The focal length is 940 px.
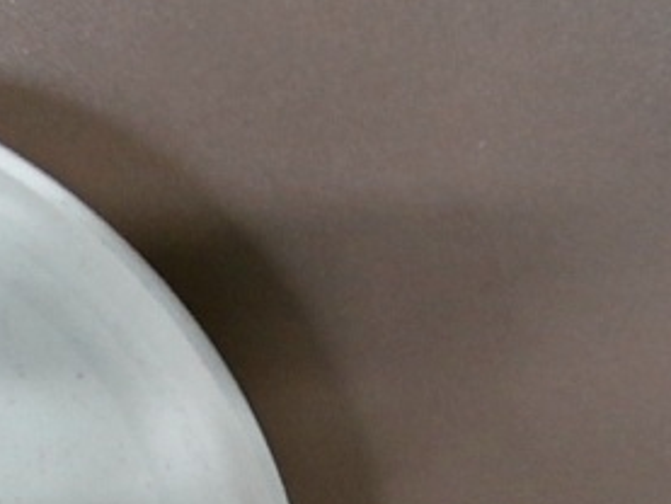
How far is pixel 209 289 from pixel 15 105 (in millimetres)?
48

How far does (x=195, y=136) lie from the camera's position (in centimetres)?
16.4

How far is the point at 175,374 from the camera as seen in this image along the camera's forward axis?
159 mm

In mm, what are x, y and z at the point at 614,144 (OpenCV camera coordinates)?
(44, -17, 153)

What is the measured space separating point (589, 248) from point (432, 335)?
30 millimetres

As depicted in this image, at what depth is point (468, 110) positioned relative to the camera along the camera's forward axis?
156mm

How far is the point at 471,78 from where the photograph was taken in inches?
6.12

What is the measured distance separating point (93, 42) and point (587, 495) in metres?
0.117

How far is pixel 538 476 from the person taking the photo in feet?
0.537

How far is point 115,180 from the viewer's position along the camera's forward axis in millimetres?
168

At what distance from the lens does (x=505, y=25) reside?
0.153m

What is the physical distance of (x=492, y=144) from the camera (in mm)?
156

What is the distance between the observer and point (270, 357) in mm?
168

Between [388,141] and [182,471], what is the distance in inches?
2.66

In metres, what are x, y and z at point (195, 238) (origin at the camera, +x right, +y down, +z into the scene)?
(-0.025, -0.002, 0.167)

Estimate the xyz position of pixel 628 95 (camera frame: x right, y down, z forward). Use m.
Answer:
(0.046, -0.024, 0.152)

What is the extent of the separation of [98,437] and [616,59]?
109mm

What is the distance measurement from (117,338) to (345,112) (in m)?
0.055
